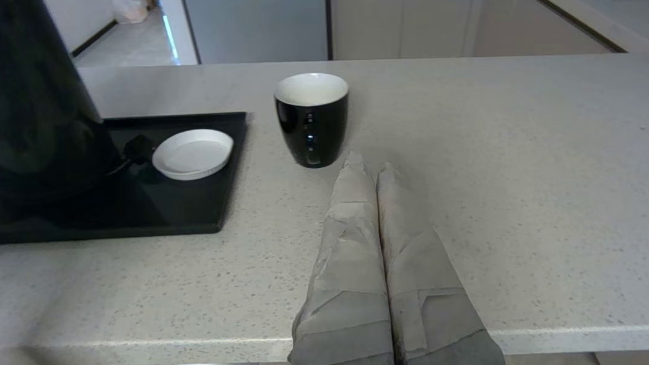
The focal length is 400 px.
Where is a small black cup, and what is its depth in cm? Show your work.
Pixel: (310, 96)
Edge pixels: (311, 73), (311, 167)
Size in pixels = 167 − 73 = 94 px
True size ≈ 12.1 cm
Distance = focal length × true size ÷ size in pixels = 400 × 12.1 ÷ 94 = 51.5 cm
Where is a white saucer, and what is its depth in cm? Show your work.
Pixel: (190, 155)
Edge pixels: (152, 155), (229, 155)
Size in pixels = 229 − 152 = 77 px
True size ≈ 9.6 cm
Distance = focal length × true size ÷ size in pixels = 400 × 9.6 ÷ 77 = 49.9 cm
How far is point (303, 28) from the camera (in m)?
1.773
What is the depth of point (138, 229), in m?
0.405
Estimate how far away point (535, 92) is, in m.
0.653
